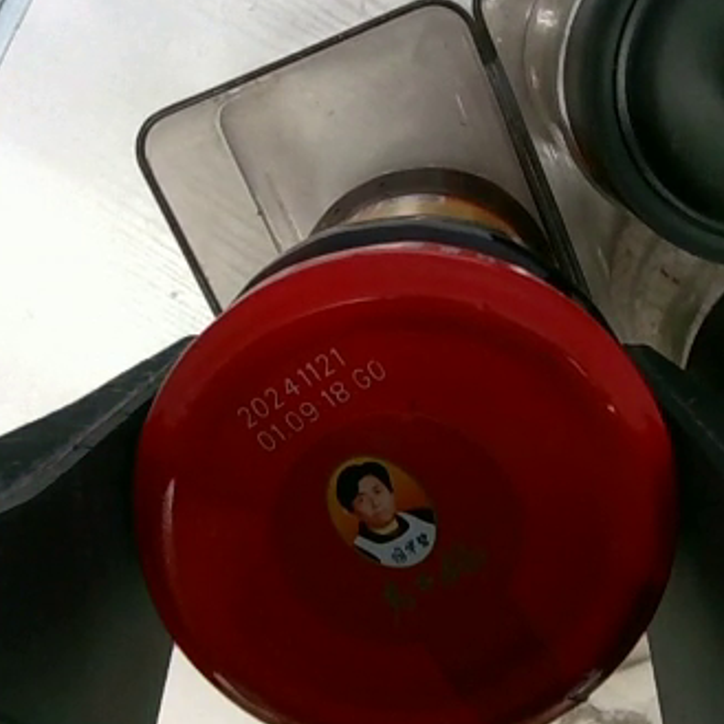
(1) Any idea how wide the red-lidded jar seen at x=408, y=476 is?
Solution: 63 millimeters
